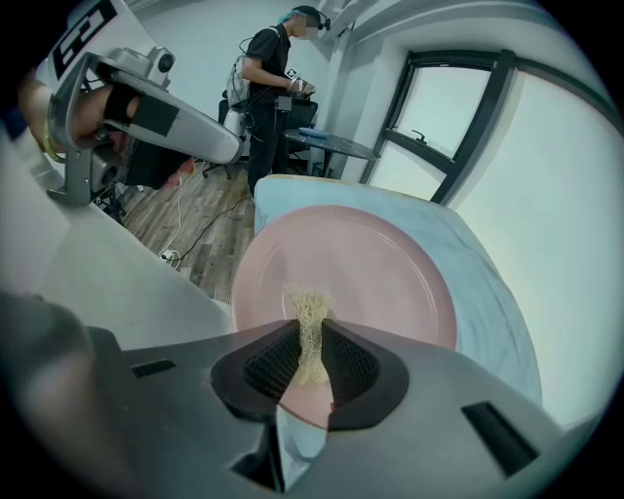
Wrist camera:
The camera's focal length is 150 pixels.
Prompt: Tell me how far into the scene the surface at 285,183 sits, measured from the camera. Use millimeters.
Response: Around 302 millimeters

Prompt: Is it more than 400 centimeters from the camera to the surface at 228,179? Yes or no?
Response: No

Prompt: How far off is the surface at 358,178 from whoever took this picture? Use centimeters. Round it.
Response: Around 157 centimeters

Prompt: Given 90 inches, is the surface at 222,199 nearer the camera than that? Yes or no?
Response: Yes

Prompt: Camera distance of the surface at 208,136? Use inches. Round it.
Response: Around 3 inches

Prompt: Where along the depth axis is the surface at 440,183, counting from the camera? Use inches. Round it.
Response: Around 30 inches

